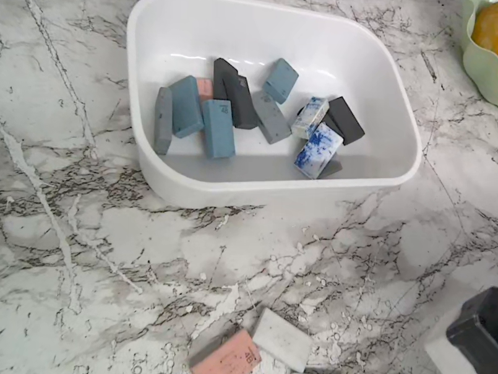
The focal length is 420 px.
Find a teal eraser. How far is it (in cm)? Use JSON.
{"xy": [185, 89], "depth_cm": 33.6}
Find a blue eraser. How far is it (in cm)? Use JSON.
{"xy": [218, 110], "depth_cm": 33.4}
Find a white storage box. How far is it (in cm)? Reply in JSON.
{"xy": [188, 27], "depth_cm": 34.8}
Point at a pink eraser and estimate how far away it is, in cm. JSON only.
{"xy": [230, 363], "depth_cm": 27.7}
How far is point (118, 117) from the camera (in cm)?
32.4
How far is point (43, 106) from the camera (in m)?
0.304
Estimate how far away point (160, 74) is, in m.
0.350
